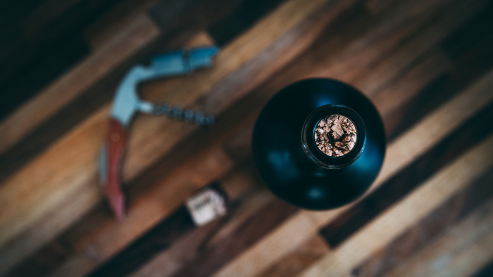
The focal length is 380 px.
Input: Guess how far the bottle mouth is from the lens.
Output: about 6.5 inches
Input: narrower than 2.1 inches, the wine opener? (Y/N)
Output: N
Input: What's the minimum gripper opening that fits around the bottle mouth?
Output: about 1.1 inches
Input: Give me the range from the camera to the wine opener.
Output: about 11.8 inches
